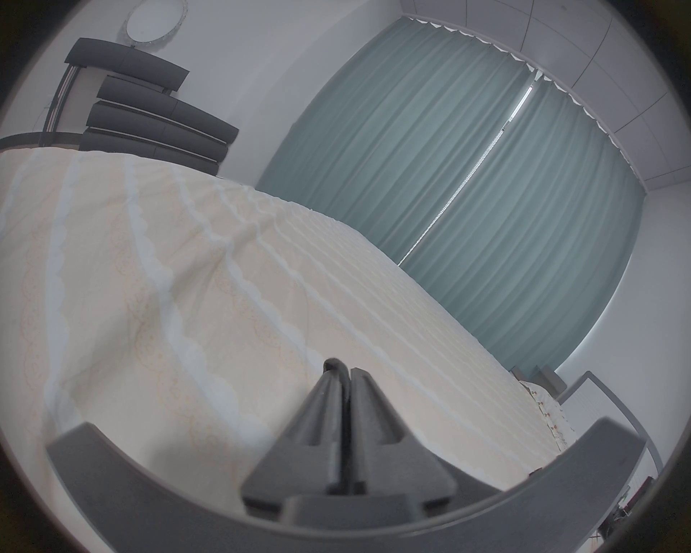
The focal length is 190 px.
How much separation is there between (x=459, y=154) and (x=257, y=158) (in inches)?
70.49

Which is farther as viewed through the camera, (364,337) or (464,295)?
(464,295)

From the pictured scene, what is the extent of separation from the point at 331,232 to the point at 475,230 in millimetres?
1128

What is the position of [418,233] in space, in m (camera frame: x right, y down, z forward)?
(0.533, -0.311, 1.288)

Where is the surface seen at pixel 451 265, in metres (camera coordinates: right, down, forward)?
(0.762, -0.079, 1.227)

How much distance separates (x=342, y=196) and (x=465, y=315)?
4.406 ft

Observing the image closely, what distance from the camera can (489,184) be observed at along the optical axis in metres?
1.046

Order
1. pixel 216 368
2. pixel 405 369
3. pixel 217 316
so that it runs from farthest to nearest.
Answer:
pixel 405 369 > pixel 217 316 > pixel 216 368

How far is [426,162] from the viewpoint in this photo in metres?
1.194

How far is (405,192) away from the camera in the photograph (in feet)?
4.220

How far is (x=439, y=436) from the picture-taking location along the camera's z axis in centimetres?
13.9

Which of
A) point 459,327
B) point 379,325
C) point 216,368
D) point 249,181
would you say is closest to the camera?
point 216,368

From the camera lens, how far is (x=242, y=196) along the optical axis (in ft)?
1.015

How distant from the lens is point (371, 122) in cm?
129.3

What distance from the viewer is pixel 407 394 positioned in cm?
16.9

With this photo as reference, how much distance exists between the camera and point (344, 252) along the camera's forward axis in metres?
0.475

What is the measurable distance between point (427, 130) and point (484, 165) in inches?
20.04

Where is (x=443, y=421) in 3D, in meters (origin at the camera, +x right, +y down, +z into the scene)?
(0.111, 0.164, 0.162)

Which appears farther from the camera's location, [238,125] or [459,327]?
[238,125]

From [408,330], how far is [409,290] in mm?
369

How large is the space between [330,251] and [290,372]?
1.012ft

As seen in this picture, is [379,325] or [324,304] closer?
[324,304]

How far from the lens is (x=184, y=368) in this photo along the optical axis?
0.070m
